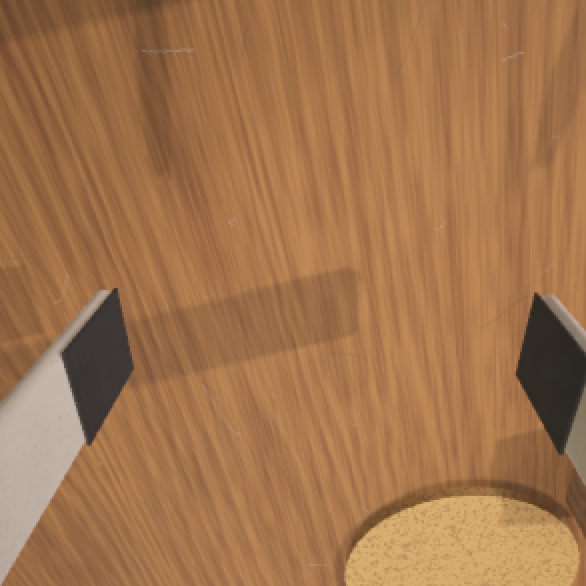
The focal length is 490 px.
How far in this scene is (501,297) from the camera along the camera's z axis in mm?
146

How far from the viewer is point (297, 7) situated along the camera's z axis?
11.2 centimetres

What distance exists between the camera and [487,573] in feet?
0.669

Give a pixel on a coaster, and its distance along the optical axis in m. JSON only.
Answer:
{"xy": [461, 563], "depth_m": 0.201}

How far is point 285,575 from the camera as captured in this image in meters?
0.216

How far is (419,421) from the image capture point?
171mm

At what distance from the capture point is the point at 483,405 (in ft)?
0.546

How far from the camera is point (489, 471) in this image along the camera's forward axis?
18.1 centimetres

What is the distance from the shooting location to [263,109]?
124mm
